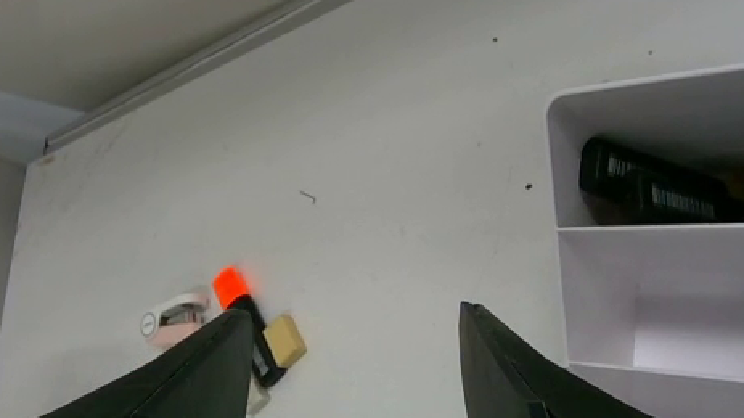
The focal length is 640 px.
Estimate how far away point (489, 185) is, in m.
0.41
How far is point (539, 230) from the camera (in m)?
0.38
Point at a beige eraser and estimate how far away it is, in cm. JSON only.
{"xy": [286, 344], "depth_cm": 45.9}
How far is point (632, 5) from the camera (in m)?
0.38
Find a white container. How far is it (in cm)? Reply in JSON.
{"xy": [712, 325], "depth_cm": 30.7}
